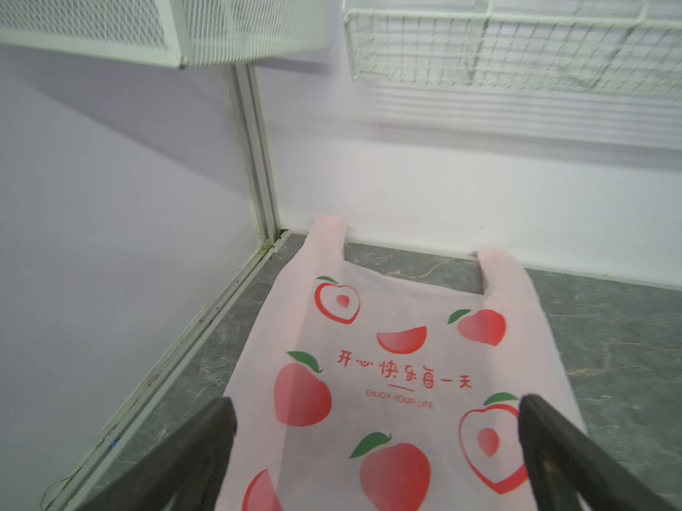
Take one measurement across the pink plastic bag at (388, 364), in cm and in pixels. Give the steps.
Actual span ≈ 33.1 cm
Edge pixels: (237, 364), (561, 364)
Apparent span = 561 - 237 = 324 px
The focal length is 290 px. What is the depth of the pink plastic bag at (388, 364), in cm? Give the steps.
Distance = focal length * actual span / apparent span = 290 * 33.1 / 324 = 29.6 cm
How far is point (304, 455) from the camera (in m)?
0.260
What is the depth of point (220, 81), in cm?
42.9
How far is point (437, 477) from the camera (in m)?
0.247
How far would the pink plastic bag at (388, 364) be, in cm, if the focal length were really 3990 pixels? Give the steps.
Distance = focal length * actual span / apparent span = 3990 * 33.1 / 324 = 407.6 cm
